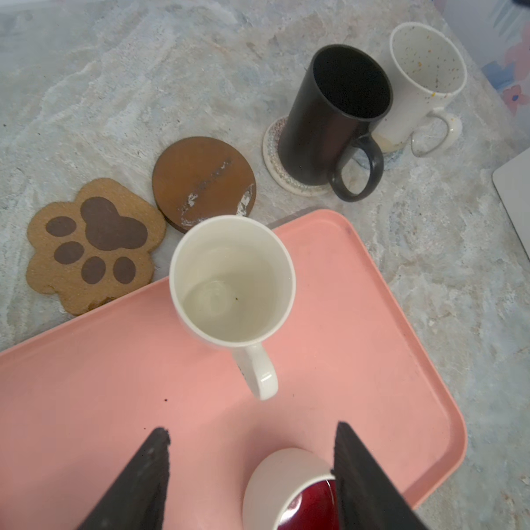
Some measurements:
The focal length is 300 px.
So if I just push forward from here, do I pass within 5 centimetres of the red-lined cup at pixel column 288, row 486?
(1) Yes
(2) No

(2)

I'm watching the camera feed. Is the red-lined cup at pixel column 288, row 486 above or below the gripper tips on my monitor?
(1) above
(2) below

(2)

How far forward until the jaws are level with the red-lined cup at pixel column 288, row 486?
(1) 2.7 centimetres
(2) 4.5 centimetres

(2)

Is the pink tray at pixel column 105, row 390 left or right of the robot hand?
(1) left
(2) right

(1)

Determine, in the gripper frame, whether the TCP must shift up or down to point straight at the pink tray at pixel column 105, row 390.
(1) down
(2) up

(1)

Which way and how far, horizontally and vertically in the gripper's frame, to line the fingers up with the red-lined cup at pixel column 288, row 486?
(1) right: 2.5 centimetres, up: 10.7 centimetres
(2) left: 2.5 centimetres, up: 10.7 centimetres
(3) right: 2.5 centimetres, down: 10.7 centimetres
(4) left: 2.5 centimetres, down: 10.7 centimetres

(3)

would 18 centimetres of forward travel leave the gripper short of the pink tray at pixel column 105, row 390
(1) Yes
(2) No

(2)

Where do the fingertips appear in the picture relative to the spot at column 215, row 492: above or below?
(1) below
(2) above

(2)

